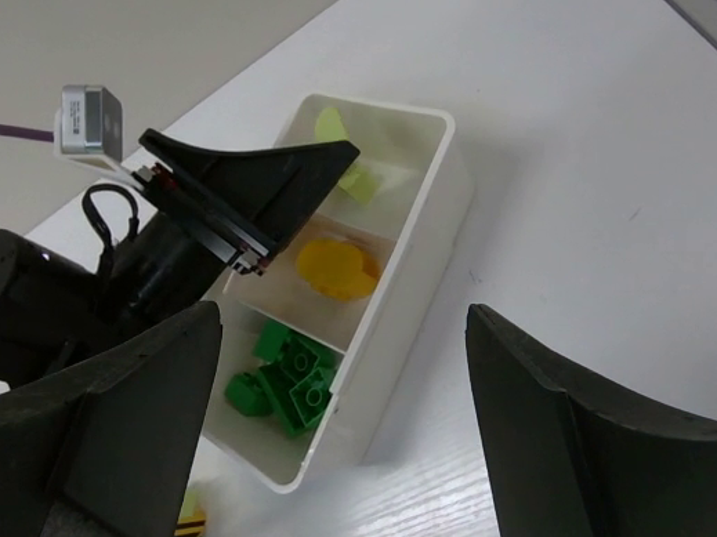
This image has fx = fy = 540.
- lens-to-pixel <448, 129> distance: 36 centimetres
- further back: pixel <83, 504> or pixel <191, 15>: pixel <191, 15>
- proximity winner pixel <49, 463> vs pixel <496, 148>: pixel <49, 463>
- pixel <315, 149> distance from lens: 32 centimetres
- pixel <317, 160> depth from viewpoint: 32 centimetres
- line length pixel <496, 148> to pixel <448, 129>: 10 centimetres
